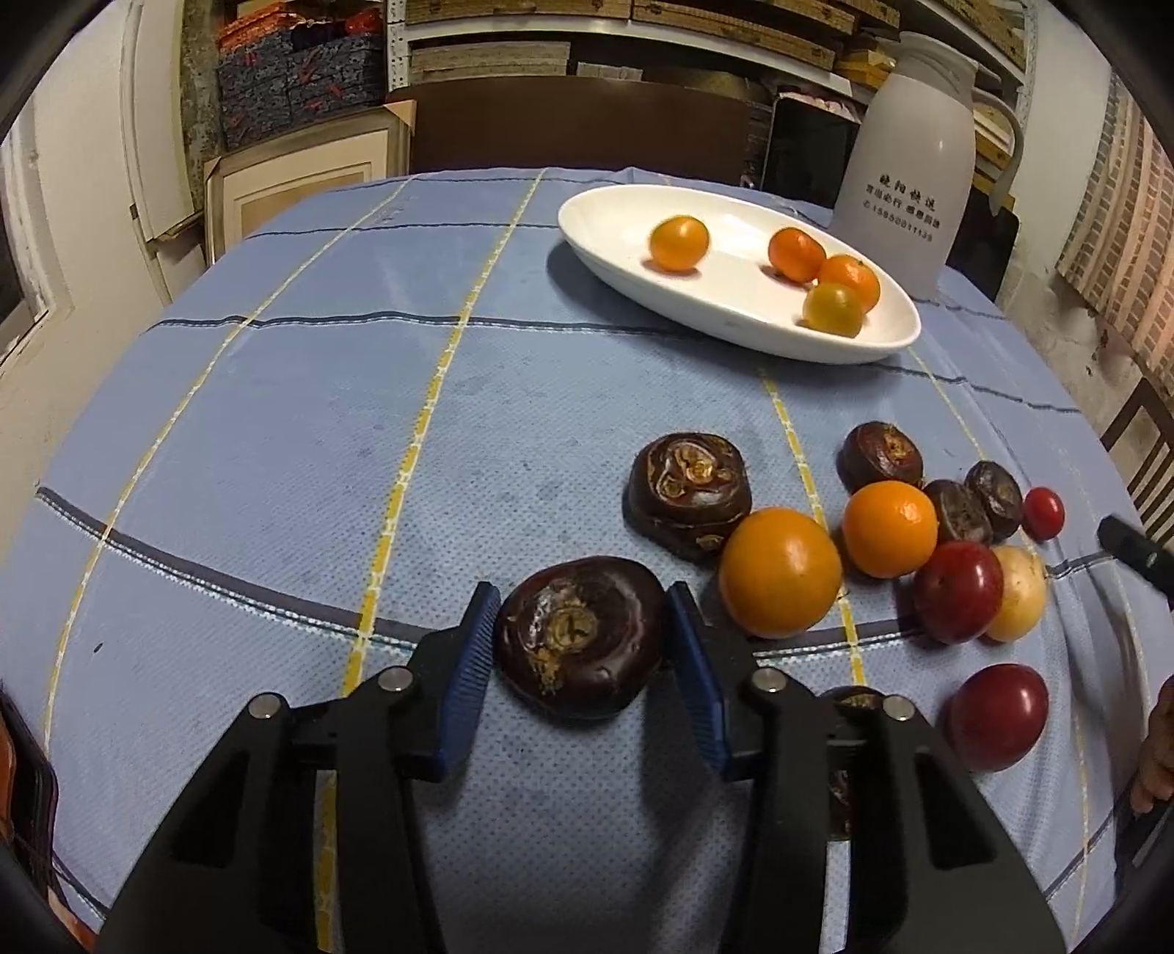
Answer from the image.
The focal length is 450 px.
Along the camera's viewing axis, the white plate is 28.5 cm out.
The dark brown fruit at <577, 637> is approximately 4.1 cm in width.
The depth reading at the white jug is 29.1 cm.
